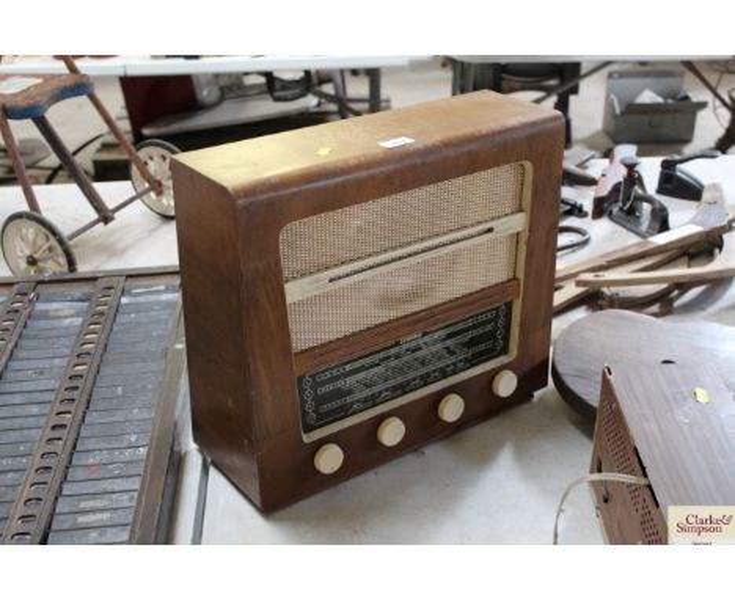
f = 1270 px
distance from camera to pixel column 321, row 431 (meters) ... 1.48
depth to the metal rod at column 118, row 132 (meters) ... 2.29
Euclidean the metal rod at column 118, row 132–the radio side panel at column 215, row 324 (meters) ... 0.95
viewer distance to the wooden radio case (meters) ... 1.46
